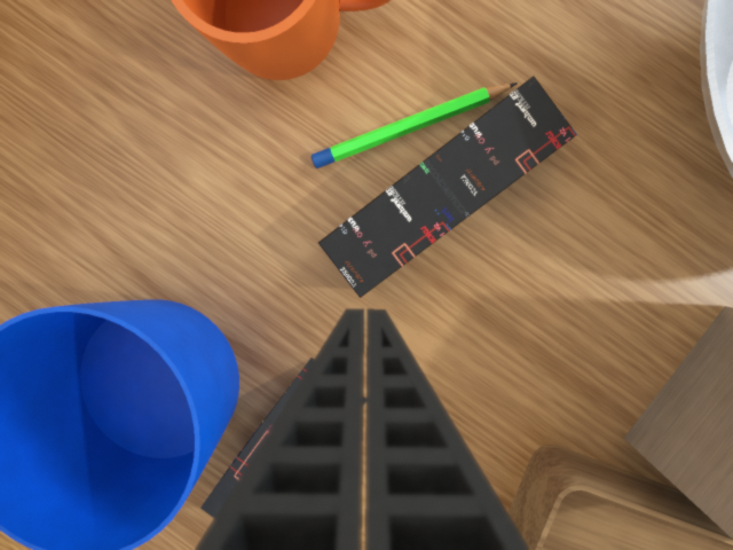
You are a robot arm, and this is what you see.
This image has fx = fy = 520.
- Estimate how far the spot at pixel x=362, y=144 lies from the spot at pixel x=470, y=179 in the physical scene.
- 7.7 centimetres
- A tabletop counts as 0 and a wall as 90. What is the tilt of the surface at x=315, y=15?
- 90°
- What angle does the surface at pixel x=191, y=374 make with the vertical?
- 5°
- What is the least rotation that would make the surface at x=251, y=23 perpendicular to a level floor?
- 90°
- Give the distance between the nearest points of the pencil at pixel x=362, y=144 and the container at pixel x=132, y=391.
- 12.5 centimetres
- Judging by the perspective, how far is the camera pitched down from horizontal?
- 84°
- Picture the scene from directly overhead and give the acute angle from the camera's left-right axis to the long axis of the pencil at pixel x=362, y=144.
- 20°
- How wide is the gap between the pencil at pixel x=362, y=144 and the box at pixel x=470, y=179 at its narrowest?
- 0.5 centimetres
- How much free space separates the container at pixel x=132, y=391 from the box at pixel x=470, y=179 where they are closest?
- 9.1 centimetres
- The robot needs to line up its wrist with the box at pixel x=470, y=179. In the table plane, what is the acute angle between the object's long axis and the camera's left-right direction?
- 37°
